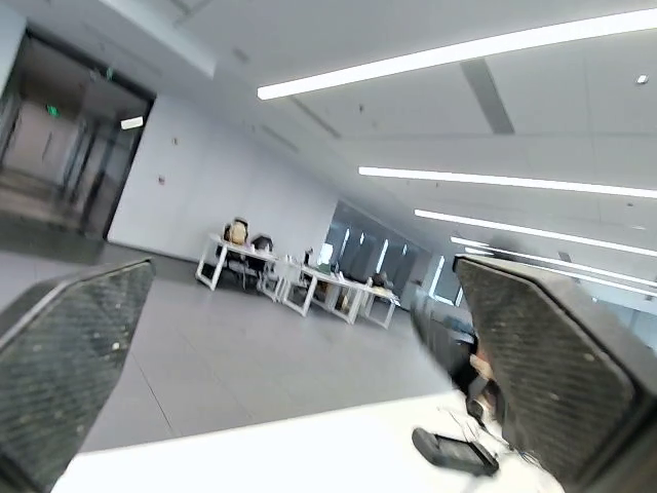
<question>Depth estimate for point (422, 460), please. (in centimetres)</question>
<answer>67.2cm</answer>
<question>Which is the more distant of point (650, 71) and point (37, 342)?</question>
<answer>point (650, 71)</answer>
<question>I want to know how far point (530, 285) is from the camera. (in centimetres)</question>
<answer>7.2cm</answer>
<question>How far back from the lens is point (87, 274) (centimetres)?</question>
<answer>7.4cm</answer>
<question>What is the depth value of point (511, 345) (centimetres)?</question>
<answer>7.9cm</answer>
